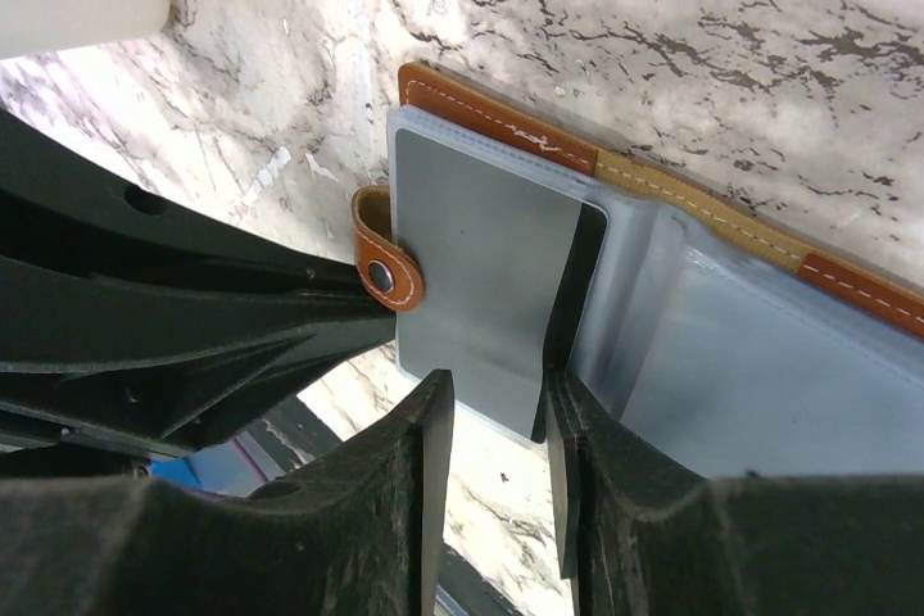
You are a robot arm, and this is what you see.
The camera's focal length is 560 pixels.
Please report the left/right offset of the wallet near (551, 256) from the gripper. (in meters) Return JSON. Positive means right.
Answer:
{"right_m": 0.012}
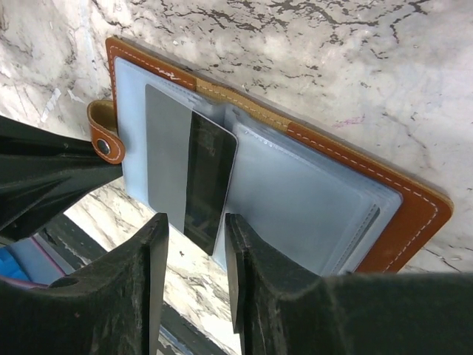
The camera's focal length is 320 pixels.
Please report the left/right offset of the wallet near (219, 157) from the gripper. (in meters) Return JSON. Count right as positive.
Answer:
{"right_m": 0.010}
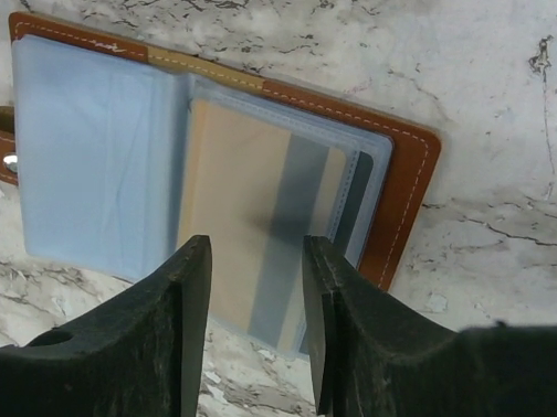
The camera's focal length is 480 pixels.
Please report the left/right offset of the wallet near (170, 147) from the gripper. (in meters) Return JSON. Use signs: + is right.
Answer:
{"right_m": -0.031}
